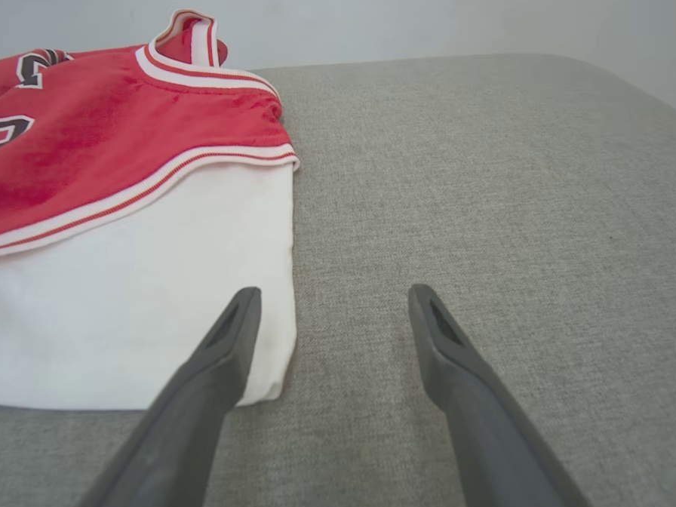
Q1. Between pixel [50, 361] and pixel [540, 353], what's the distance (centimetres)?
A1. 17.1 centimetres.

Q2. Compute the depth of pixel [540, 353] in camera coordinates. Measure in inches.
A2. 4.9 inches.

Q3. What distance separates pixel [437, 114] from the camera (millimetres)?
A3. 251 millimetres.

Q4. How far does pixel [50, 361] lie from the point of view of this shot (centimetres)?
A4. 12.5 centimetres.

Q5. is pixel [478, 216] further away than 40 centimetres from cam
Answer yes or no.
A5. No.

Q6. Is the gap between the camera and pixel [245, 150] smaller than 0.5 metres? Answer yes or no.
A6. Yes.

